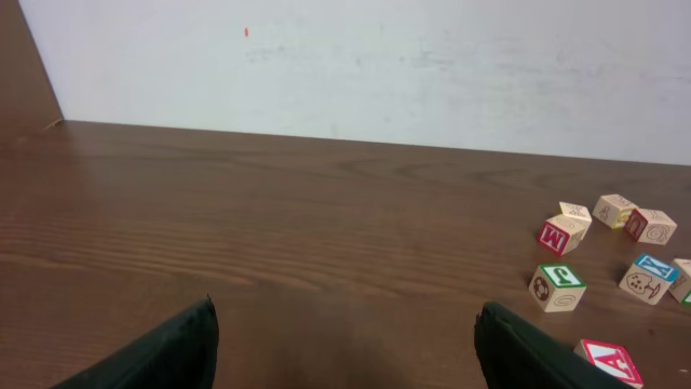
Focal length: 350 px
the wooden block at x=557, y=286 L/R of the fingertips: Right
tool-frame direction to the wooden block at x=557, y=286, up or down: Down
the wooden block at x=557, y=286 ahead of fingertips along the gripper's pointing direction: 0.160 meters
